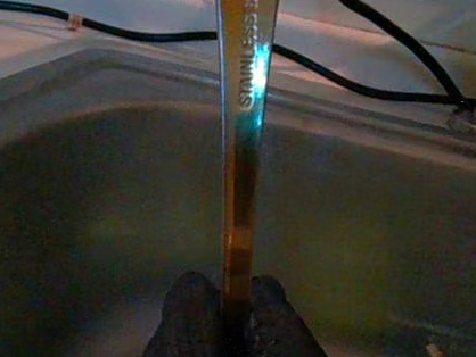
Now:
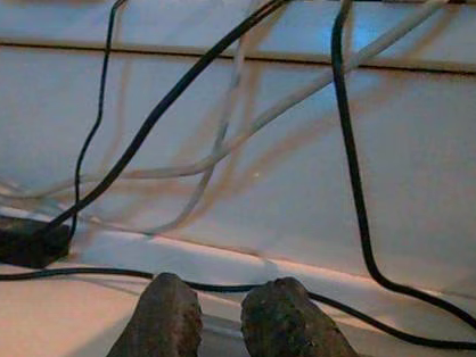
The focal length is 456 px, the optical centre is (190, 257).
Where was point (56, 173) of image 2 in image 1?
out of view
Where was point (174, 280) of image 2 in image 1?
on the gripper
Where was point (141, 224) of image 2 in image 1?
out of view
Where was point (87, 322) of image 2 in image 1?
out of view
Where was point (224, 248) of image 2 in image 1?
out of view
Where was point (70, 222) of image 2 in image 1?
out of view
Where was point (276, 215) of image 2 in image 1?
out of view
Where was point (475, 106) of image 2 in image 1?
out of view
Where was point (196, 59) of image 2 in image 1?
out of view
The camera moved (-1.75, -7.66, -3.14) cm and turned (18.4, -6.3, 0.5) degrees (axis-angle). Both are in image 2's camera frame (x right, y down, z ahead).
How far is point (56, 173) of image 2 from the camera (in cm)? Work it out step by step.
Match in image 1: out of view, so can't triangulate
Depth by eye ≈ 44.5 cm
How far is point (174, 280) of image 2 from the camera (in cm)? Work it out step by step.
Match in image 1: it moves with the camera, so can't triangulate
Depth by eye ≈ 10.4 cm
